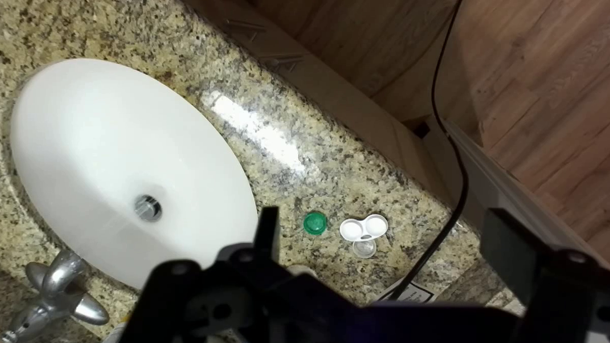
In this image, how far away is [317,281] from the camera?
0.097m

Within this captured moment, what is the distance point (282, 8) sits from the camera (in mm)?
1225

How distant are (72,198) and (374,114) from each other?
54.5cm

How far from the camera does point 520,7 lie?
43.03 inches

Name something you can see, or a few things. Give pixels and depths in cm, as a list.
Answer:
- white oval basin (114, 124): 52.5 cm
- drain (148, 207): 55.0 cm
- chrome tap (58, 291): 57.0 cm

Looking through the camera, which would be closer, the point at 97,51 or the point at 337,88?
the point at 97,51

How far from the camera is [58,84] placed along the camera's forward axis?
1.727ft

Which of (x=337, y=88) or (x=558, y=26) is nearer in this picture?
(x=337, y=88)

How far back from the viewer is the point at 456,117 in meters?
1.232

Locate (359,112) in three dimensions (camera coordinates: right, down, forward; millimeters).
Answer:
(91, -98, 628)

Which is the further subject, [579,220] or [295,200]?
[579,220]

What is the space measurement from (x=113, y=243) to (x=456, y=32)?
1094 millimetres

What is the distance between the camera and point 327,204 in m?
0.498

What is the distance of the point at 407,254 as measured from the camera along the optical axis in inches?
19.71

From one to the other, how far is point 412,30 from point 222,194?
0.923 metres

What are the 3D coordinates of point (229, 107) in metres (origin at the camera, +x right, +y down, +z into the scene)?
(-0.097, -0.082, 0.480)

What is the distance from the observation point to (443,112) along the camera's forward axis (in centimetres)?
123.5

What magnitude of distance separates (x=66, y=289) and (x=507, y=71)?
125.6 centimetres
